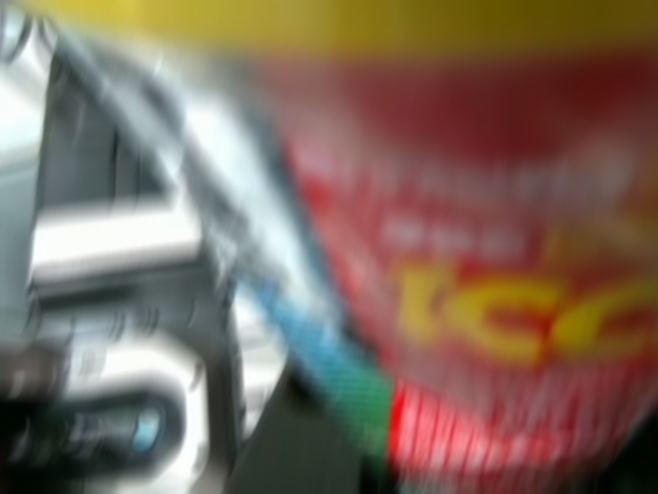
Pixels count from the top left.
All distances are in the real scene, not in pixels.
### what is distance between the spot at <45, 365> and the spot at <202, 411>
9.1cm.

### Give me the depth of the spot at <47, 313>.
37.5cm.

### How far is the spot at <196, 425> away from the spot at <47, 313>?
12.2cm.

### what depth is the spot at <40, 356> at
34.5cm.

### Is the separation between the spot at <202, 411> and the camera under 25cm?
No.

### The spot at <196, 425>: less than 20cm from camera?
No.

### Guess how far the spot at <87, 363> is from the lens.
34.9cm.

